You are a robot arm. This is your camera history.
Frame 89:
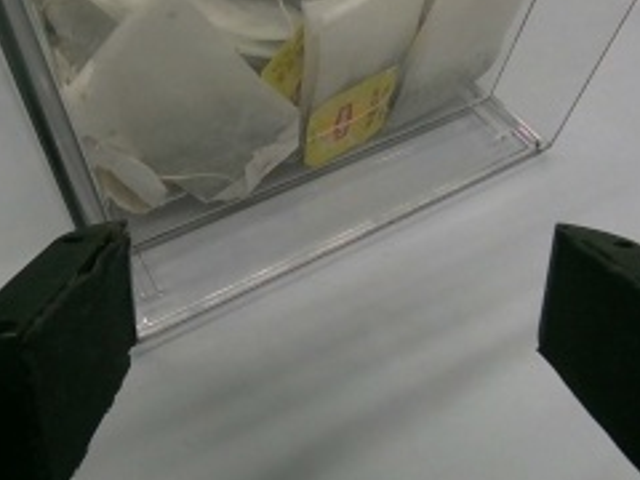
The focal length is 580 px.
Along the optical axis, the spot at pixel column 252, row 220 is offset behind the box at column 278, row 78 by 3.0 cm.
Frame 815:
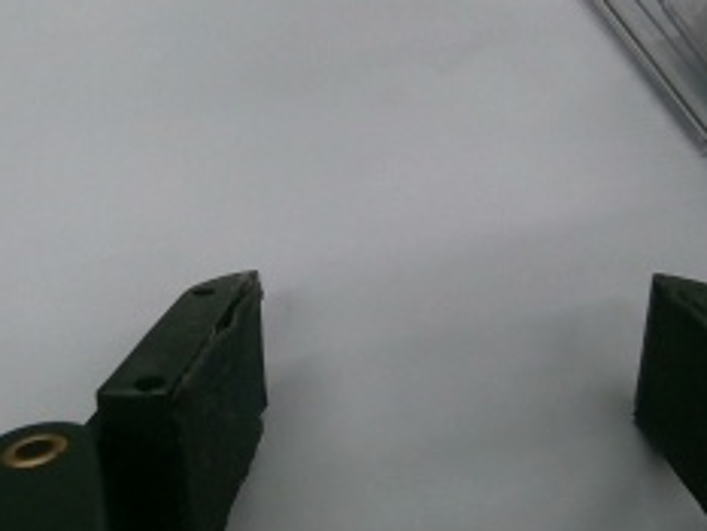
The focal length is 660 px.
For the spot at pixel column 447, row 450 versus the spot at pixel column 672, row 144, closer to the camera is the spot at pixel column 447, row 450.
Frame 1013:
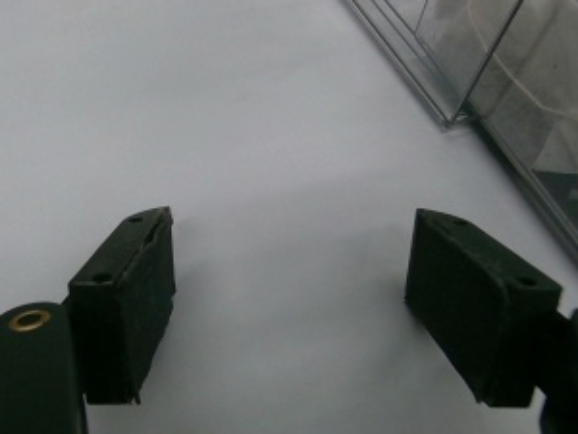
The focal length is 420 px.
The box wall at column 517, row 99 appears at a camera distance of 11.8 cm.
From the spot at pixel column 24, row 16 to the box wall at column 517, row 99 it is 18.1 cm.
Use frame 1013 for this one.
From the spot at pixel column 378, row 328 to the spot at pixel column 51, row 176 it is 10.3 cm.
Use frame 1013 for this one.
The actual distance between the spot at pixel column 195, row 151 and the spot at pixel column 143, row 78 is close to 4.0 cm.
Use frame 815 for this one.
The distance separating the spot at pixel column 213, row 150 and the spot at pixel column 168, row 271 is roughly 3.0 cm.
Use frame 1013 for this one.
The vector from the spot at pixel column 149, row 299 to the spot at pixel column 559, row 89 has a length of 10.6 cm.
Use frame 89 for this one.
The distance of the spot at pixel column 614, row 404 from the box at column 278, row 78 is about 10.9 cm.
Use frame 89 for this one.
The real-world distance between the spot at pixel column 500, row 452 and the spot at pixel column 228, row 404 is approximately 7.0 cm.
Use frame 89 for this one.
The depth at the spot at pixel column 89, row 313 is 7.6 cm.
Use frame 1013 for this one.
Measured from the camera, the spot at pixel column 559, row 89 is 10.6 cm away.
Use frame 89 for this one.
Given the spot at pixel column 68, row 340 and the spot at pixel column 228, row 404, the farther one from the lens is the spot at pixel column 228, row 404.
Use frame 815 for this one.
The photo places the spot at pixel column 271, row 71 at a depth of 15.1 cm.
